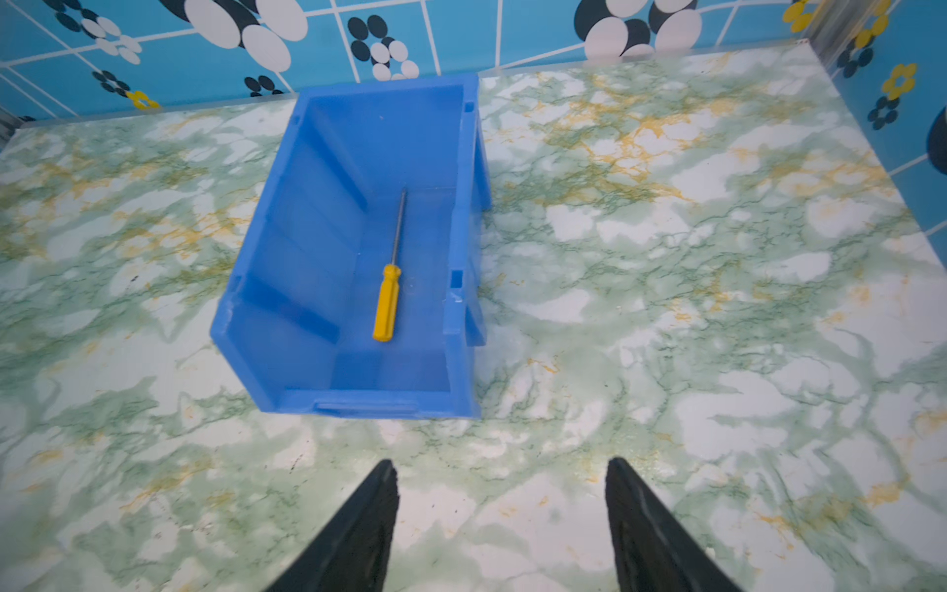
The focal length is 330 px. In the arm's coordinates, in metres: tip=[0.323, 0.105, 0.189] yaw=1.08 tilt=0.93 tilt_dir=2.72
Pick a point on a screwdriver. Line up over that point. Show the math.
Screwdriver: pixel (386, 302)
Where the gripper would land: (512, 468)
Gap right in the image ≈ -0.108 m
Gap up in the image ≈ 0.125 m
Image right, in the arm's axes = (cos(yaw), sin(yaw)) = (cos(1.08), sin(1.08)) = (0.471, 0.882)
Image up, in the arm's axes = (-sin(yaw), cos(yaw)) = (-0.882, 0.471)
Move = gap right * image right + gap up * image up = -0.108 * (0.471, 0.882) + 0.125 * (-0.882, 0.471) = (-0.161, -0.036) m
Goal = tip + move = (0.323, 0.105) + (-0.161, -0.036) = (0.162, 0.069) m
Length of the move = sqrt((-0.161)^2 + (-0.036)^2) = 0.165 m
Already lined up (within 0.02 m)? 0.165 >= 0.02, so no
